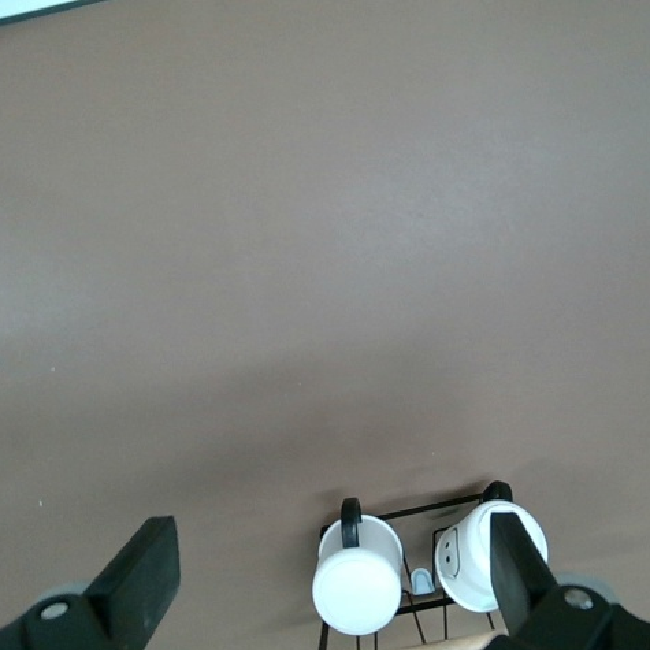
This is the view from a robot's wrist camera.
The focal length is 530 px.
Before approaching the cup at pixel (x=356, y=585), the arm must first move 0 cm to the right and 22 cm down.
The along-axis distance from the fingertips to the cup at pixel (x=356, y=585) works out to 31 cm.
